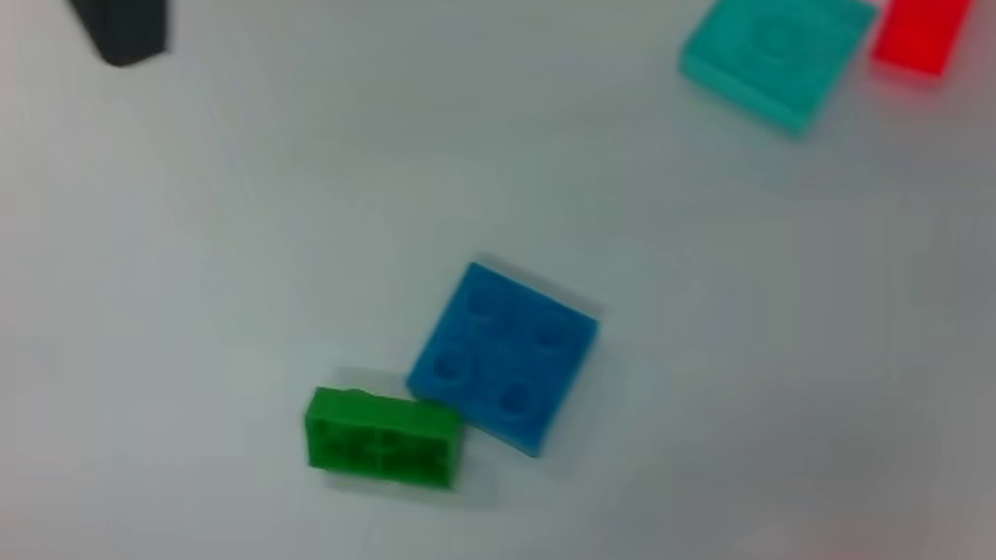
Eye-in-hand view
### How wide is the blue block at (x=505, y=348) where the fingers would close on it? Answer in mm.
~31mm

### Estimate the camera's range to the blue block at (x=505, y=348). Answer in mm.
~234mm

